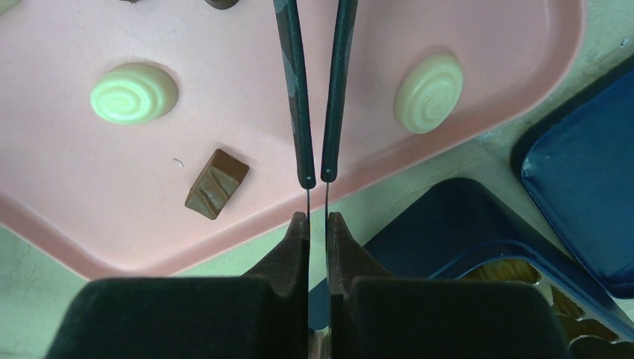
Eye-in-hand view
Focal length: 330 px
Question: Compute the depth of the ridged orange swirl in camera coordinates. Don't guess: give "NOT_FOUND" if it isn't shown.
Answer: NOT_FOUND

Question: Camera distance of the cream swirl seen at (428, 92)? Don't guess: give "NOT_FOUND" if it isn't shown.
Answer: Somewhere near 0.146 m.

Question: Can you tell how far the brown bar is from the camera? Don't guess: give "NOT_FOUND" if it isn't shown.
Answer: Roughly 0.171 m from the viewpoint.

